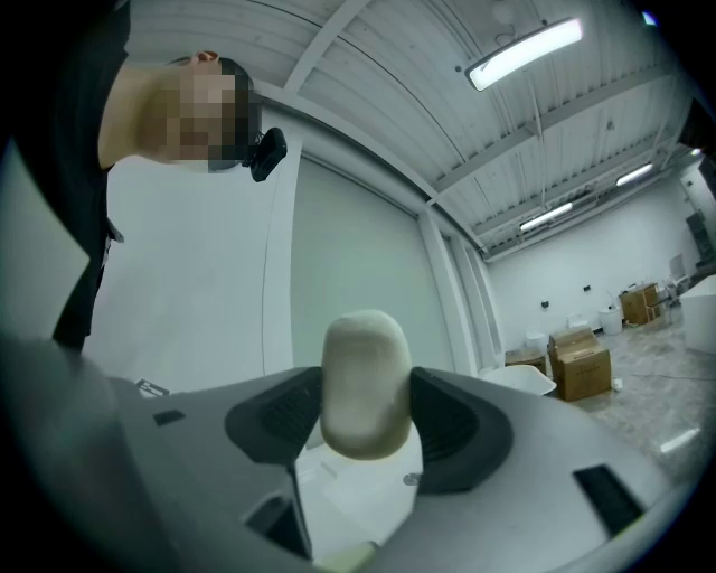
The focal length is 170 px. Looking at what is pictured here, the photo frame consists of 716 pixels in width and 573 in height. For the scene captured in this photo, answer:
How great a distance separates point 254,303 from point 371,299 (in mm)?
747

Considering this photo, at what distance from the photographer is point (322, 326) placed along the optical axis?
0.807 metres

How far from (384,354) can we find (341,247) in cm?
104.4

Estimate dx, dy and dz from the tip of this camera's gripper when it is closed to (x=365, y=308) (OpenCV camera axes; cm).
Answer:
(3.2, 10.7, 93.7)

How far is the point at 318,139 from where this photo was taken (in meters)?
1.084

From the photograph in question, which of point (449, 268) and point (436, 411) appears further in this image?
point (449, 268)

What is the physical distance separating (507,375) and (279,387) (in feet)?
7.940

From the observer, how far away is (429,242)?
6.799 ft

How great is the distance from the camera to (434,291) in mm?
1831

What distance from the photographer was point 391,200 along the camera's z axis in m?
1.869

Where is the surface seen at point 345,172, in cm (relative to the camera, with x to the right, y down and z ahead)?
(-15.3, -103.7, 141.9)

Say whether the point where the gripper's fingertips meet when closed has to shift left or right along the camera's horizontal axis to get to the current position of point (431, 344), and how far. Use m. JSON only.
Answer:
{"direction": "right", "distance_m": 0.645}

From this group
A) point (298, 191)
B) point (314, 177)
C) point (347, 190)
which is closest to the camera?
point (298, 191)

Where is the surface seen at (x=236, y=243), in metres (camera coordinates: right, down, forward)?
(-0.445, -0.141, 0.513)

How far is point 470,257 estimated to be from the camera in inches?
138.45

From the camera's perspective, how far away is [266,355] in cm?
46.7

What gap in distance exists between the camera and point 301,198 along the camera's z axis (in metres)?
1.008

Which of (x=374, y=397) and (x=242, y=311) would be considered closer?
(x=374, y=397)

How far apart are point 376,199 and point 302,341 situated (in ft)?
5.132

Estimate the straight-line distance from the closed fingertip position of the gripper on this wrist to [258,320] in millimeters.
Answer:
508

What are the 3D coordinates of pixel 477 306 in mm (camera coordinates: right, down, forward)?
(1938, 390, 2483)

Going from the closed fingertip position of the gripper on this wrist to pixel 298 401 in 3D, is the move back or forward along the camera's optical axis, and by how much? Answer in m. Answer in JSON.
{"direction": "back", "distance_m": 0.036}

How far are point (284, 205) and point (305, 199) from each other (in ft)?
1.269

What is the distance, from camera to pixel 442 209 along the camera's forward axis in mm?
2614

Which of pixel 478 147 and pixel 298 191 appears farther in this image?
pixel 478 147

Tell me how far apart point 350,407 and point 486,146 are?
2.784 m

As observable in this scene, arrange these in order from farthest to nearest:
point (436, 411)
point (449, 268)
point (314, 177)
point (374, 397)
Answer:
1. point (449, 268)
2. point (314, 177)
3. point (374, 397)
4. point (436, 411)
